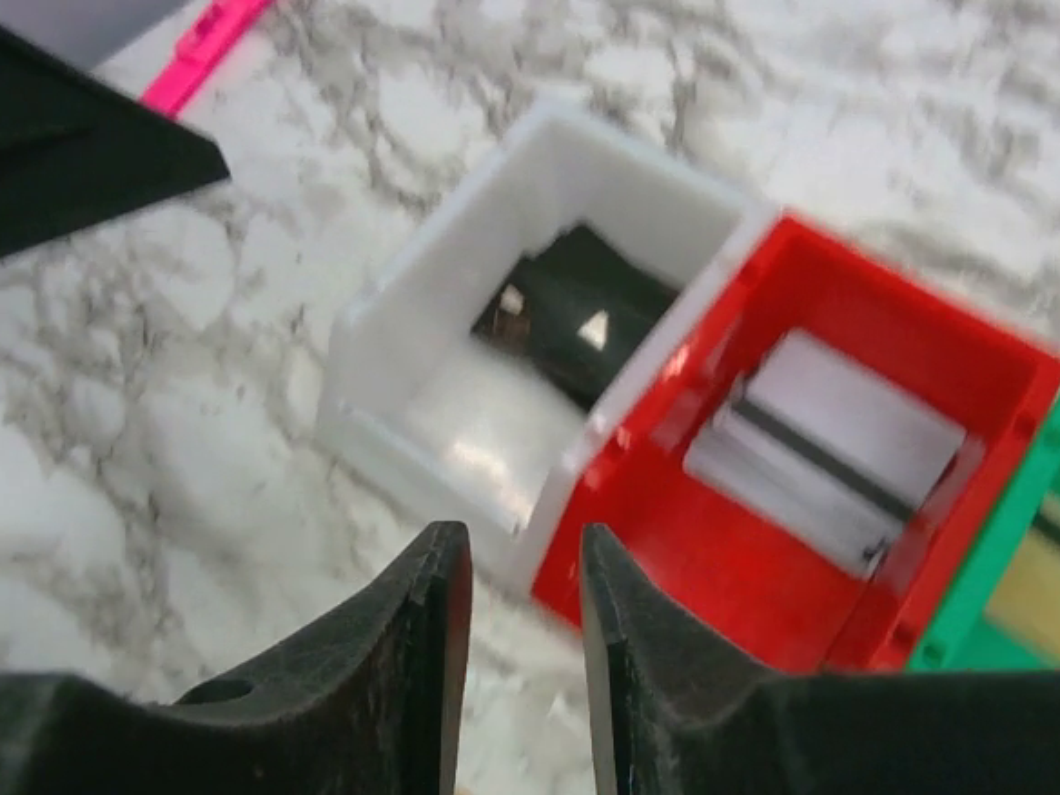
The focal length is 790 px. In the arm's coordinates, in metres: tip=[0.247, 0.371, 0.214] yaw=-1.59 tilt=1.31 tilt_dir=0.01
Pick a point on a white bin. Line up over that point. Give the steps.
White bin: pixel (441, 418)
Where the gripper would land: (580, 684)
Error right in the picture ~ -0.064 m
Error up in the picture ~ 0.124 m
Picture right, in the arm's axes = (cos(yaw), sin(yaw)) = (cos(-1.59), sin(-1.59)) = (-0.019, -1.000)
Picture up, in the arm's axes = (-sin(yaw), cos(yaw)) = (1.000, -0.019)
Move = error right * picture right + error up * picture up = -0.064 * (-0.019, -1.000) + 0.124 * (1.000, -0.019) = (0.125, 0.062) m
New position = tip + move = (0.247, 0.371) + (0.125, 0.062) = (0.372, 0.433) m
Distance to move = sqrt(0.125**2 + 0.062**2) = 0.140 m
Lined up before the move (within 0.02 m)? 0.140 >= 0.02, so no
